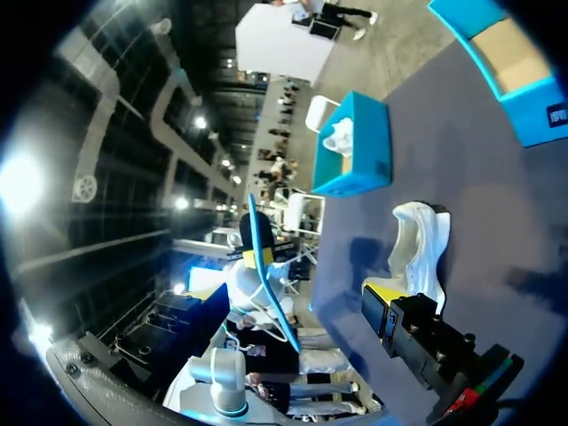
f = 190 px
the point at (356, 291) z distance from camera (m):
0.61
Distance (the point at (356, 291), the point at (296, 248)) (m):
2.46
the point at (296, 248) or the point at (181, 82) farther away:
point at (181, 82)
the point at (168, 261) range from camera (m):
5.52
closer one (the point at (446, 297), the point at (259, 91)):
point at (446, 297)
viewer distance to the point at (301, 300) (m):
3.82
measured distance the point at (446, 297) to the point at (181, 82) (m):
7.03
